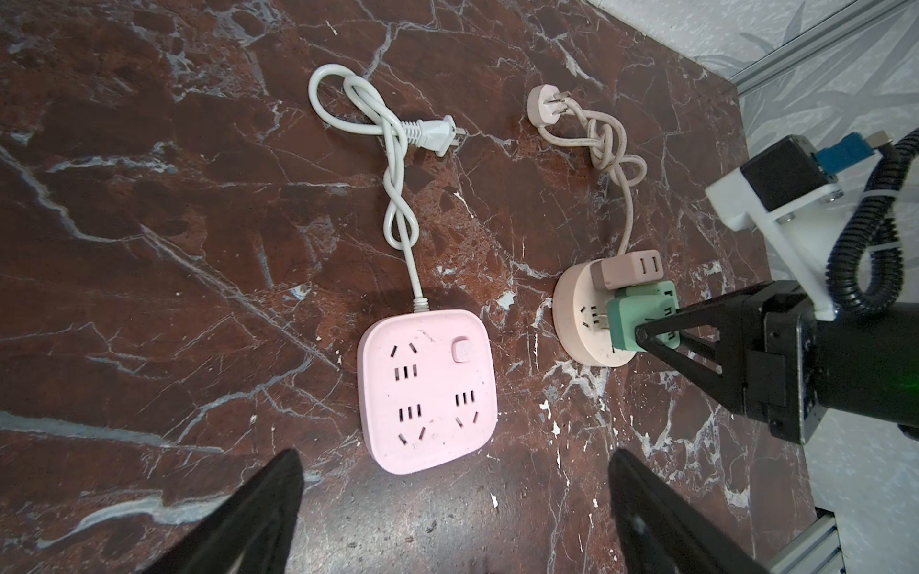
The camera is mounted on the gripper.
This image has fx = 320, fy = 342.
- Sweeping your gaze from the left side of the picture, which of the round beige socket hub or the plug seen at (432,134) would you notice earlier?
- the plug
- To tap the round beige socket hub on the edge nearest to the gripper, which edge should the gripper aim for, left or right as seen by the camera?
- left
